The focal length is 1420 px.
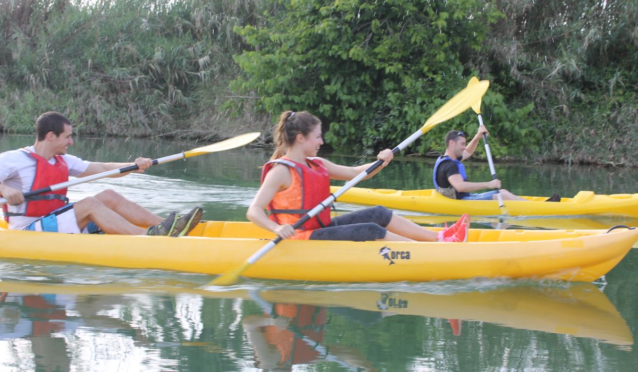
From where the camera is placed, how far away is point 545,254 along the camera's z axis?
8070mm

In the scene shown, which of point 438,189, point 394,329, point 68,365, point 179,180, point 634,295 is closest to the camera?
point 68,365

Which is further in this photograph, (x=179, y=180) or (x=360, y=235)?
(x=179, y=180)

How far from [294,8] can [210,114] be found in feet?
27.6

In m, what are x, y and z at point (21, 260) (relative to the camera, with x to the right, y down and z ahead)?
(-1.93, 0.48, 9.17)

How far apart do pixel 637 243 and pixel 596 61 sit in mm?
15266

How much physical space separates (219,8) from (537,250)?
88.3ft

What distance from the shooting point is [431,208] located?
13828 millimetres

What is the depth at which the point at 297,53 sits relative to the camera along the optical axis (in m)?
25.0

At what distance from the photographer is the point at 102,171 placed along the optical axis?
32.6 feet

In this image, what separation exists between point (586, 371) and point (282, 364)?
123 centimetres

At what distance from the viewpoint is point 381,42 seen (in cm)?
2453

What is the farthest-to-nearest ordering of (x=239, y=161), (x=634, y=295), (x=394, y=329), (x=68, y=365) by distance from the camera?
(x=239, y=161), (x=634, y=295), (x=394, y=329), (x=68, y=365)

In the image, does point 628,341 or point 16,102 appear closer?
point 628,341

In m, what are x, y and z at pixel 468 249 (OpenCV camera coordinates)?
(0.86, 0.37, 8.17)

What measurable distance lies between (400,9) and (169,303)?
16987 millimetres

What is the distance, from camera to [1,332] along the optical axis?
21.6 ft

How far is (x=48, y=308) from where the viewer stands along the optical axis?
737 cm

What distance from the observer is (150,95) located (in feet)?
109

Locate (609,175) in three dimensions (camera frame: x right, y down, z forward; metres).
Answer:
(4.18, -0.15, 20.42)

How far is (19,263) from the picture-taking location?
9.11m

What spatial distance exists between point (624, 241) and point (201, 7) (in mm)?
26980

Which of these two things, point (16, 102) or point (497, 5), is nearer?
point (497, 5)
